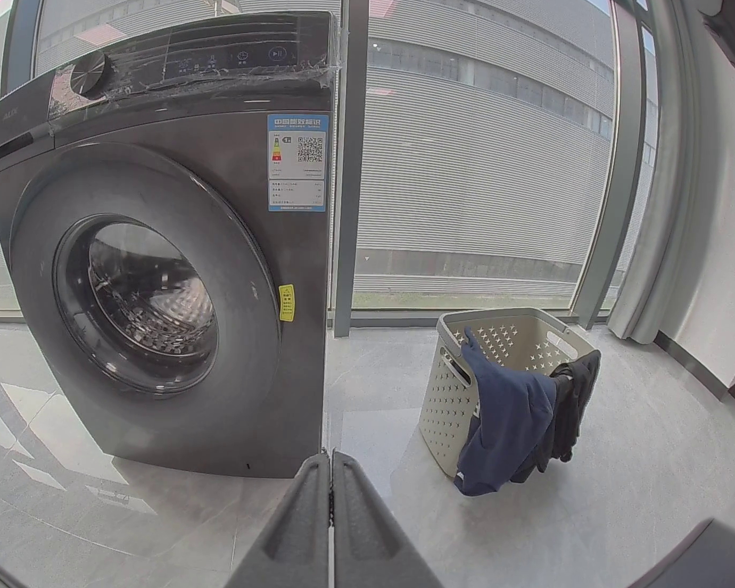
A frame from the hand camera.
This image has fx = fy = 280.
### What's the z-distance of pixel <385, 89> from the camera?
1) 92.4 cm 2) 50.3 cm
1

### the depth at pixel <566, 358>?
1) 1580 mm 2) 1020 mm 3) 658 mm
3

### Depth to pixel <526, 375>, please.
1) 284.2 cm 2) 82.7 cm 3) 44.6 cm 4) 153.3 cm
3

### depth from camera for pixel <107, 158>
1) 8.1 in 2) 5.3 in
1

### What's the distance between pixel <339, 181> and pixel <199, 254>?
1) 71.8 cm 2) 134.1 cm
1

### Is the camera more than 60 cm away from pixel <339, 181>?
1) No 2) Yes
2

